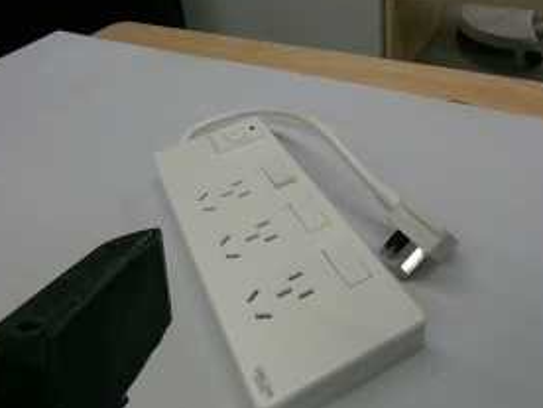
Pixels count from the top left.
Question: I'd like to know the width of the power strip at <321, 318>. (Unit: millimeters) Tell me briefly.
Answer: The power strip at <321, 318> has a width of 83 millimeters.

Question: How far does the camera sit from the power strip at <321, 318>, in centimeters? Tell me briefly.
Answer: In this image, the depth of the power strip at <321, 318> is roughly 20.2 centimeters.

